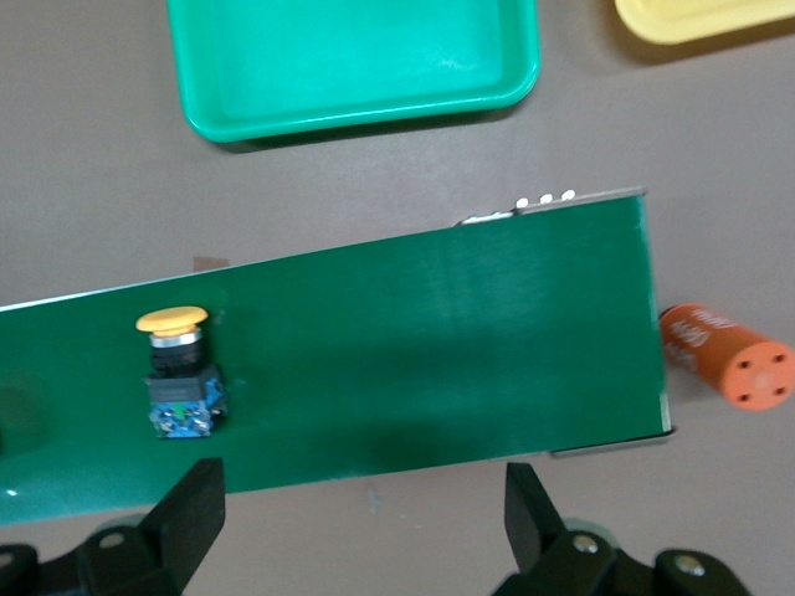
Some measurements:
Looking through the wrist camera, the vertical separation between the gripper's forward line and the yellow tray @ (x=658, y=21) is 23.3 cm up.
The Euclidean distance from the gripper fingertips to the yellow-capped button is 18.3 cm.
The side-to-side move that centers the gripper on the shallow green plastic tray @ (x=266, y=67) is 8.7 cm left.
To bring the tool in line with the yellow tray @ (x=658, y=21), nudge it right.
The approach-axis offset between the TCP and the yellow tray @ (x=658, y=21) is 19.6 cm.
Ignoring sideways offset, the shallow green plastic tray @ (x=266, y=67) is ahead of the fingertips along the gripper's pointing direction by 21.9 cm.
